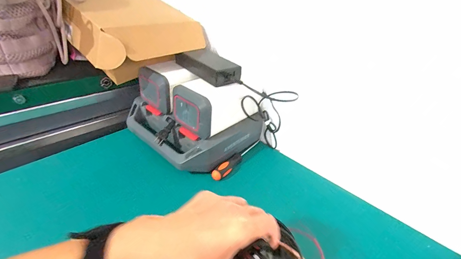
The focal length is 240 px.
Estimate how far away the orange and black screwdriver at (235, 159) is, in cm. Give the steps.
Edges: (214, 180), (258, 141)
True size parallel to the image plane ≈ 13.8 cm
Apparent size = √((258 − 214)² + (180 − 141)²) = 59 px
Depth = focal length × true size ÷ apparent size = 240 × 13.8 ÷ 59 = 56.1 cm
